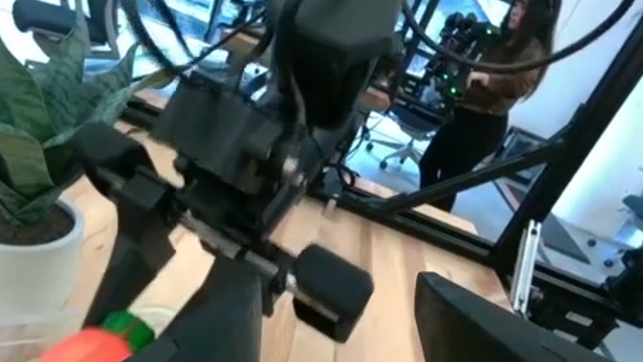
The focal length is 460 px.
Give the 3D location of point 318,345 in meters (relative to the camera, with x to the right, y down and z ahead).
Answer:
(-0.003, 0.167, 0.454)

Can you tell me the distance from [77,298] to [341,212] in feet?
1.51

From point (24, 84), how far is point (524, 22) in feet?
8.25

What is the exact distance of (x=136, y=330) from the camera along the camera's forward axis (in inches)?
8.00

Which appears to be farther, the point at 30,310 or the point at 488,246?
the point at 488,246

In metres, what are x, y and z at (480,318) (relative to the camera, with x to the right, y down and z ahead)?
(0.027, 0.024, 0.079)

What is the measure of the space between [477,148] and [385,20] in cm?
243.4

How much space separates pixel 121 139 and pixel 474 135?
7.985 feet

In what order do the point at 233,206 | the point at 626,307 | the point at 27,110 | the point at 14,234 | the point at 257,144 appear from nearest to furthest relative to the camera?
the point at 257,144 < the point at 233,206 < the point at 27,110 < the point at 14,234 < the point at 626,307

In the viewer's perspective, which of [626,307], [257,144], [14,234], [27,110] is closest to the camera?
[257,144]

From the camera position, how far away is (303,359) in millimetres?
428

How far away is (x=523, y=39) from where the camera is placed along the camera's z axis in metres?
2.37

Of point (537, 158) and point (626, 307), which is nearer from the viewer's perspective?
point (537, 158)

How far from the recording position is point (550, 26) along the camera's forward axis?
239.3cm

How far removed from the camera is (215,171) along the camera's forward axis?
20.1 centimetres

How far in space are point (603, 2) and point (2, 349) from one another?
464.5cm

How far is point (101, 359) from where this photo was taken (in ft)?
0.59

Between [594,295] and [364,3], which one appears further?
[594,295]

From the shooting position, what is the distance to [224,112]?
0.20 metres

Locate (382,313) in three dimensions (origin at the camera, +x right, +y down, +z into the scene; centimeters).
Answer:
(7.3, 16.0, 55.2)

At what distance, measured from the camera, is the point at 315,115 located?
0.25 metres

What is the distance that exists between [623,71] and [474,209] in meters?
2.94

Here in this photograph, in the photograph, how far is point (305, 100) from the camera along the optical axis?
0.24m
